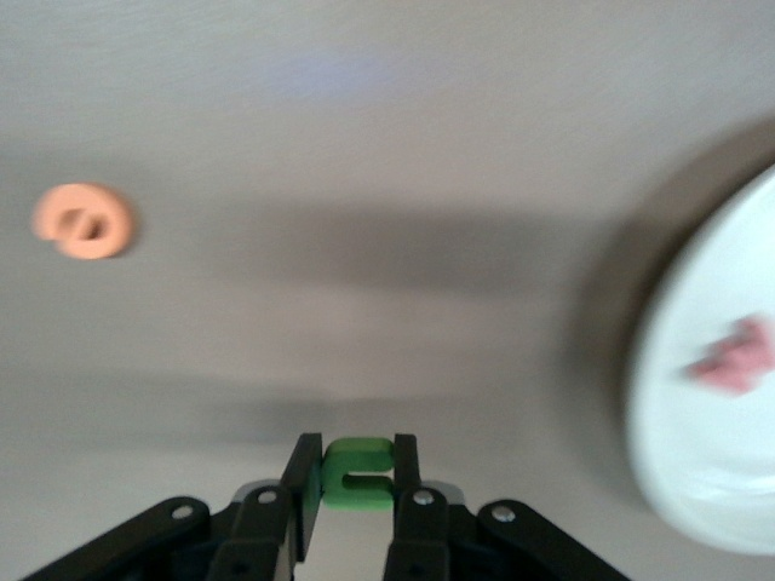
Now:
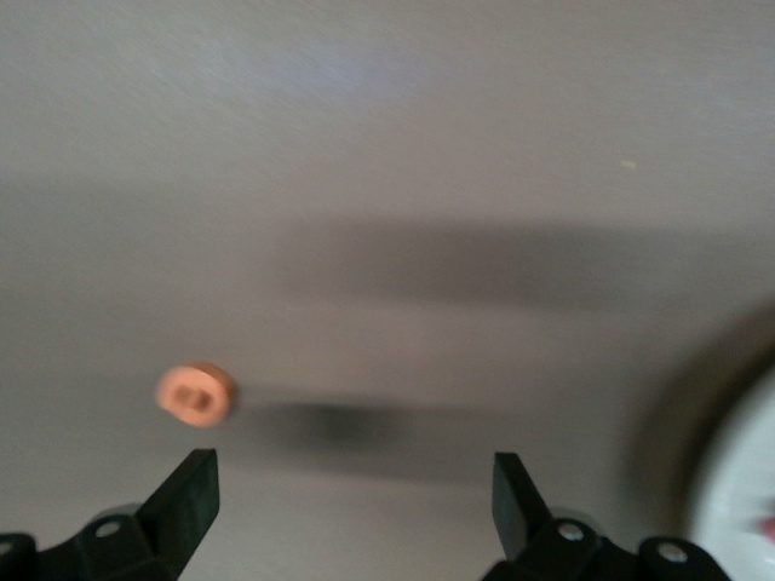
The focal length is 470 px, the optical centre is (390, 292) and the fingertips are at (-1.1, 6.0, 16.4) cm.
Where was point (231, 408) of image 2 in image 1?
[132, 237]
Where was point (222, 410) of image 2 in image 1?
[118, 239]
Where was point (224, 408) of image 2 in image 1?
[122, 236]
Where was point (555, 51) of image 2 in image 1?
out of view
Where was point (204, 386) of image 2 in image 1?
[99, 209]
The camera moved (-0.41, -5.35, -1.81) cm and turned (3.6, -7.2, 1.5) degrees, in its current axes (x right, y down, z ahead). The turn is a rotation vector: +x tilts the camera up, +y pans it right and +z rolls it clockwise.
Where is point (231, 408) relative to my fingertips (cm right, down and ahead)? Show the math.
Same point in image 1: (132, 237)
Lens distortion: small
With the camera's turn undone = (132, 237) rotated by (-3.6, 7.2, -1.5) degrees = (204, 275)
Shift in y = 275 - 408 = -133 px
Pixels from centre = 275 - 292 = -17 px
Depth = (focal length * move down - pixels from centre * move ahead) / shift = (470 * (-5.35) - (-17) * (-1.81)) / (-133) = (-2514.5 - 30.77) / (-133) = -2545.27 / (-133) = 19.1 cm
Right of the camera = (x - centre x) * depth / focal length = (231 - 390) * 19.1 / 470 = -6.5 cm
Down from the camera = (y - centre y) * depth / focal length = (408 - 292) * 19.1 / 470 = 4.7 cm
Offset = (right, down, depth) - fingertips = (-6.5, 4.7, 19.1) - (-1.1, 6.0, 16.4) = (-5.4, -1.3, 2.7) cm
If I closed now, would that point be between the fingertips? no
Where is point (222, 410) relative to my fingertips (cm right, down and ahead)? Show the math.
Same point in image 1: (118, 239)
Lens distortion: small
With the camera's turn undone = (118, 239) rotated by (-3.6, 7.2, -1.5) degrees = (192, 277)
Shift in y = 277 - 410 = -133 px
Pixels from centre = 277 - 292 = -15 px
Depth = (focal length * move down - pixels from centre * move ahead) / shift = (470 * (-5.35) - (-15) * (-1.81)) / (-133) = (-2514.5 - 27.15) / (-133) = -2541.65 / (-133) = 19.1 cm
Right of the camera = (x - centre x) * depth / focal length = (222 - 390) * 19.1 / 470 = -6.8 cm
Down from the camera = (y - centre y) * depth / focal length = (410 - 292) * 19.1 / 470 = 4.8 cm
Offset = (right, down, depth) - fingertips = (-6.8, 4.8, 19.1) - (-1.1, 6.0, 16.4) = (-5.7, -1.2, 2.7) cm
If I closed now, would that point be between the fingertips? no
